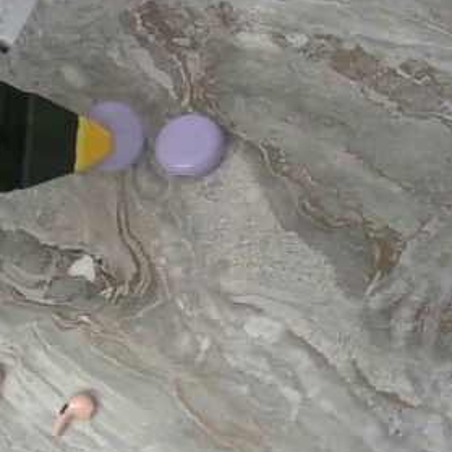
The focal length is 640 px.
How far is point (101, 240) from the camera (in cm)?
45.0
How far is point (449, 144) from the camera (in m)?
0.40
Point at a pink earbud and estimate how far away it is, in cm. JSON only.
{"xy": [78, 407], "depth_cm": 38.5}
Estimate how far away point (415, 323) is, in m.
0.36
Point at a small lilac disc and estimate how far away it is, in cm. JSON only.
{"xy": [190, 144], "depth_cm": 44.3}
